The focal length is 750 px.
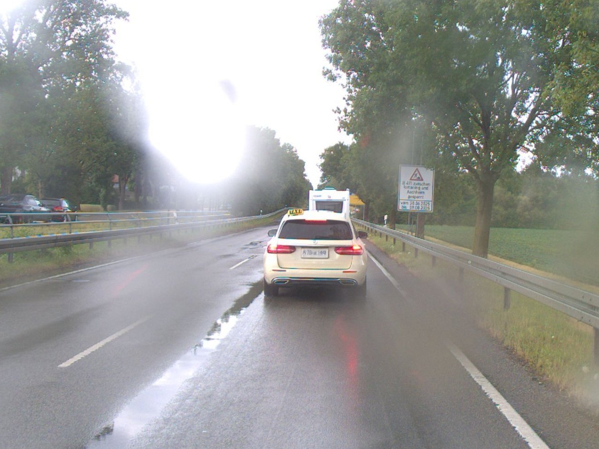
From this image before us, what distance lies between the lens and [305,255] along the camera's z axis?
12.5m

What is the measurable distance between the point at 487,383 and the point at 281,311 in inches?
209

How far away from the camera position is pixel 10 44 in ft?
193

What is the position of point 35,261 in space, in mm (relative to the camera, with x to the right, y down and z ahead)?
(-6664, 877, 19567)

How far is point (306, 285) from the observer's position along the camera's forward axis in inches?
490

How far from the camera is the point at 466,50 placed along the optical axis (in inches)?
1102

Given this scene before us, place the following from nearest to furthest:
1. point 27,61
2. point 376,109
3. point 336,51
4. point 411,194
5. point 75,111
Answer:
1. point 376,109
2. point 336,51
3. point 411,194
4. point 27,61
5. point 75,111

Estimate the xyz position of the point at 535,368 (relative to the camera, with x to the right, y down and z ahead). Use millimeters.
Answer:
(2343, 1362, 7273)

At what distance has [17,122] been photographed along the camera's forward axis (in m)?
51.8

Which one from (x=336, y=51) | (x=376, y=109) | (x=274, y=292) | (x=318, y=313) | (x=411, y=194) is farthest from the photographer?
(x=411, y=194)

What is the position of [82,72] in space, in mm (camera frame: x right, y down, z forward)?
(-16195, -10818, 57118)

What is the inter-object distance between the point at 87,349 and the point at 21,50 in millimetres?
55042

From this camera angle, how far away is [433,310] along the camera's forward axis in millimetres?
11606

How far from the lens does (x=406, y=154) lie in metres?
43.7

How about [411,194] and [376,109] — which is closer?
[376,109]

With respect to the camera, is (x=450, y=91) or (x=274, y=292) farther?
(x=450, y=91)

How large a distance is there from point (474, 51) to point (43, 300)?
53.8 feet

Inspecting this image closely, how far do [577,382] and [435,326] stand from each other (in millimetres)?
3581

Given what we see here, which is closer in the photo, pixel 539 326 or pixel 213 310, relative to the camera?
pixel 539 326

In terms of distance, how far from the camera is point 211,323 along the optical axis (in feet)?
33.9

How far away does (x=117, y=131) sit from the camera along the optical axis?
80431 mm

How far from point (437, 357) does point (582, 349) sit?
1552 millimetres

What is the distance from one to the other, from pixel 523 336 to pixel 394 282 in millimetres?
7391
